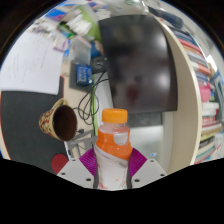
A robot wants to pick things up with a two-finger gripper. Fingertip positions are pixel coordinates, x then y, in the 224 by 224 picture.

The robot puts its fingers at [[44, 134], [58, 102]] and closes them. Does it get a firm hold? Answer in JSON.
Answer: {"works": true}

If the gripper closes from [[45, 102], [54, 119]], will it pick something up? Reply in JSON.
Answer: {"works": true}

